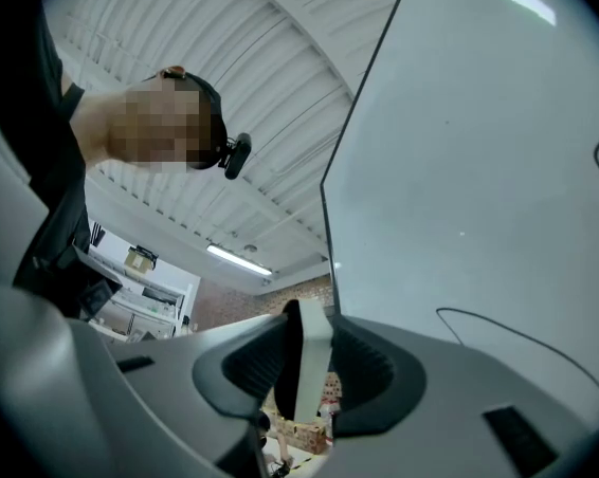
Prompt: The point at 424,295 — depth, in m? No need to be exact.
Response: ~0.1 metres

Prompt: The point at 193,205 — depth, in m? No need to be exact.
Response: ~2.1 metres

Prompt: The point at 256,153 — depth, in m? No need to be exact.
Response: ~1.6 metres

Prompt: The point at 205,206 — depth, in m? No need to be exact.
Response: ~2.1 metres

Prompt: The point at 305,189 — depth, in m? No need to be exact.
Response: ~1.9 metres

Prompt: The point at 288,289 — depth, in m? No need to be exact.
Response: ~3.3 metres

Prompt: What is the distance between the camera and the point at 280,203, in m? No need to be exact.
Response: ~2.1 metres

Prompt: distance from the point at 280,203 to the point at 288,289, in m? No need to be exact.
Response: ~2.0 metres

